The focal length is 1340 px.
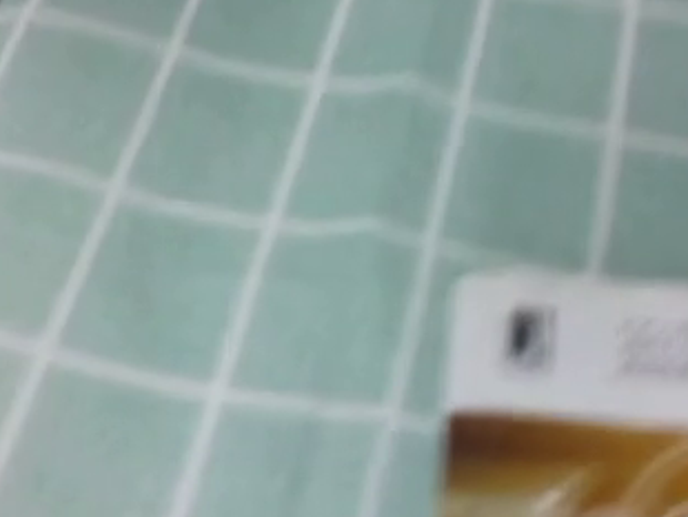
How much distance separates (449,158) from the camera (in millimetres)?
350

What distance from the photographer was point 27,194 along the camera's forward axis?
0.339m

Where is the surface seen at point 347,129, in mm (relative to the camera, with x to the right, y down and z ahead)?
(1, -34, 355)

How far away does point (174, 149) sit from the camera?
34.9 cm

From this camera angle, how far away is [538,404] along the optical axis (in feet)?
1.002

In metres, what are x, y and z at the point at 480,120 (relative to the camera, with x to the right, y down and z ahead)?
(0.036, -0.037, 0.358)

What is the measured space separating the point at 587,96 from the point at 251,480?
0.144 meters

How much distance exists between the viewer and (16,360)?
1.017 ft

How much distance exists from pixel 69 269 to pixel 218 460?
0.064m

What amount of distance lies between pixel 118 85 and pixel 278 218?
2.47 inches

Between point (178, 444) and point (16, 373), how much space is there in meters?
0.042

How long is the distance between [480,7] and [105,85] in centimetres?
10.8

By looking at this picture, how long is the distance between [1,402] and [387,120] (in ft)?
0.412

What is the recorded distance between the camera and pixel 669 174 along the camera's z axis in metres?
0.349

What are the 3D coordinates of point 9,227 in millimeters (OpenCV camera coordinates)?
(-83, -8, 333)

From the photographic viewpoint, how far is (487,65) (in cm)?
36.9

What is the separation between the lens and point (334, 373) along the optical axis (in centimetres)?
31.2

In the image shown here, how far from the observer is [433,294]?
12.81 inches
